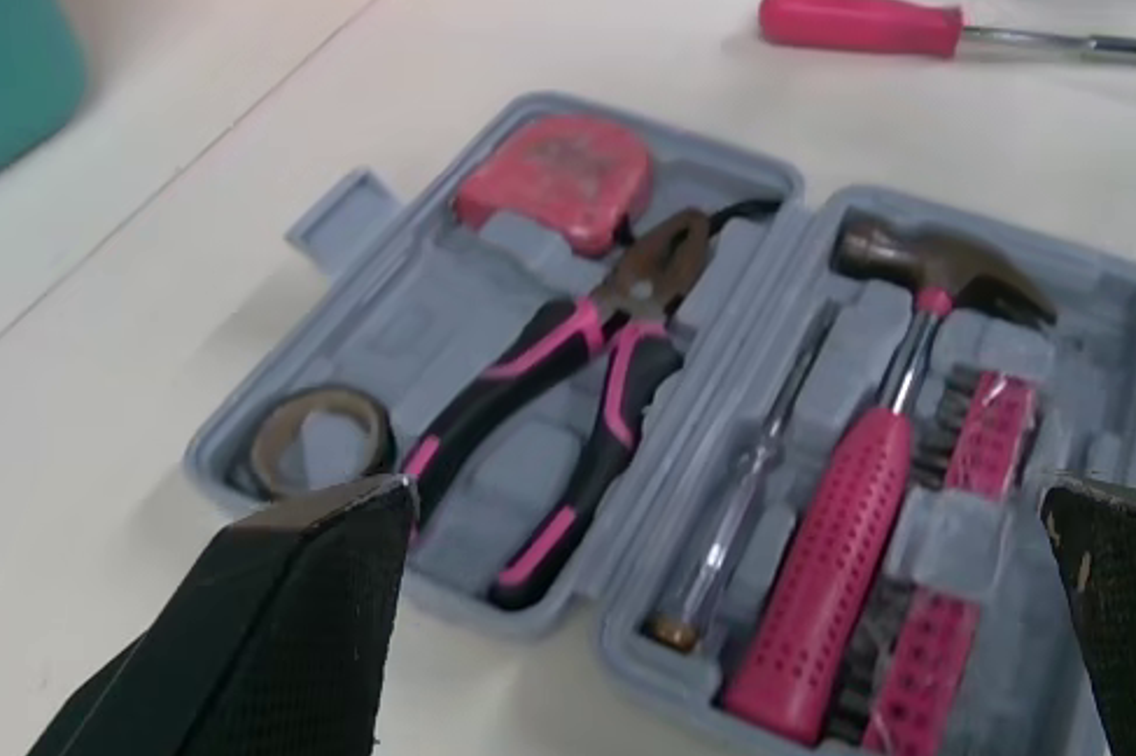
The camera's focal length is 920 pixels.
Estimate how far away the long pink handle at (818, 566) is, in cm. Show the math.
Real size ~ 2.2 cm
Endpoints: (788, 554), (868, 586)
Size in pixels = sqrt((868 - 788)**2 + (586 - 554)**2) = 86 px
Distance = focal length * real size / size in pixels = 920 * 2.2 / 86 = 23.5 cm
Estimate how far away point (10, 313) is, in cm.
32.3
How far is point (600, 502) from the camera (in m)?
0.252
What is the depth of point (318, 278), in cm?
32.5
